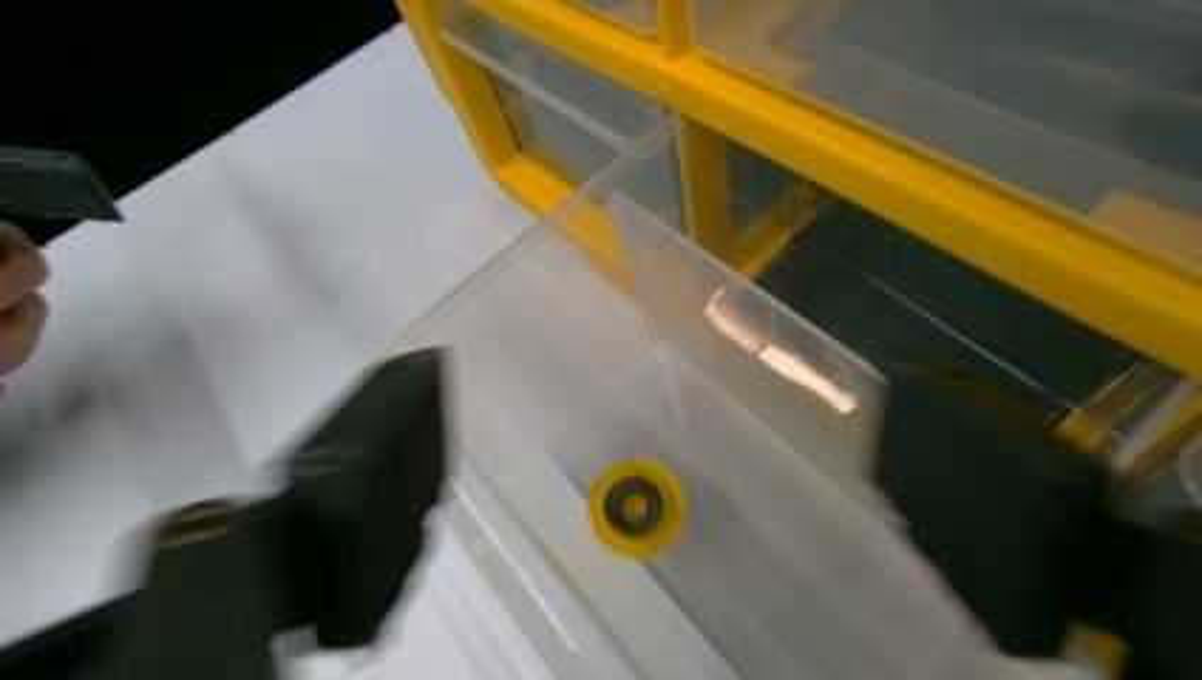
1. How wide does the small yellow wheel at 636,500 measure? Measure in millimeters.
27 millimeters
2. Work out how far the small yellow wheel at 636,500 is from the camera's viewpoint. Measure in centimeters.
18.5 centimeters
